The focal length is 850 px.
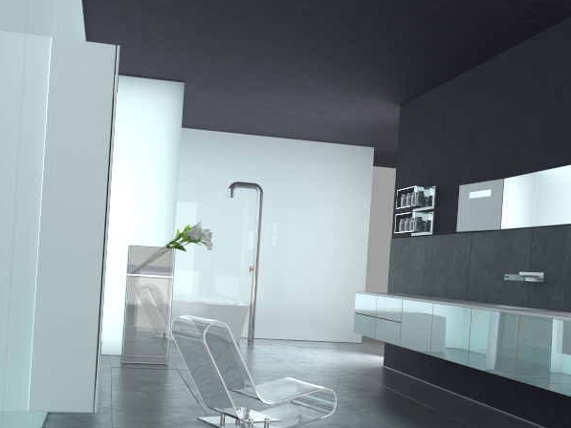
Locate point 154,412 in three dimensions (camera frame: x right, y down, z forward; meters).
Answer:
(-1.13, 1.71, 7.24)

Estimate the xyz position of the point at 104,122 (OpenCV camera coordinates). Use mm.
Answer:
(-1080, -542, 5181)

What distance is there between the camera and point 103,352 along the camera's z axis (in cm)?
1139

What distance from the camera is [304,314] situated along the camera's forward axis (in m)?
15.9

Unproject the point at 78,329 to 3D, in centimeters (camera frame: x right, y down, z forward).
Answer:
(-123, 69, 508)

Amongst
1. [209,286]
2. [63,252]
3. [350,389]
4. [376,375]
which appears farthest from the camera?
[209,286]

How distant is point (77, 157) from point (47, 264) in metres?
0.66

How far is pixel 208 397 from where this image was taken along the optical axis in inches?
271

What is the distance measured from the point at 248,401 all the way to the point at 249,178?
8092mm

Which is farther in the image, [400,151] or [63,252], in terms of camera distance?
[400,151]

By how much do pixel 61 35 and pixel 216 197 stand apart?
9.70 meters

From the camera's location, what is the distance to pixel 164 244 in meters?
11.6

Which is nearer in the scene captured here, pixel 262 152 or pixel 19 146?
pixel 19 146

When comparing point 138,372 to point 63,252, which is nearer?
point 63,252

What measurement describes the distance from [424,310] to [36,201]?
4988 millimetres

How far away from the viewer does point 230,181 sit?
15.7 meters

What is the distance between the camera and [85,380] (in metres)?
5.07

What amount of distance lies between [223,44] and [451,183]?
3157mm

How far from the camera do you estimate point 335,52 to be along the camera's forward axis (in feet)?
31.8

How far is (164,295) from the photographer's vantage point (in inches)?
426

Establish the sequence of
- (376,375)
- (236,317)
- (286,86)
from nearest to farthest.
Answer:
1. (376,375)
2. (286,86)
3. (236,317)

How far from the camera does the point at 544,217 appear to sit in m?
7.88

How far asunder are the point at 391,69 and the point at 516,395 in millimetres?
4236
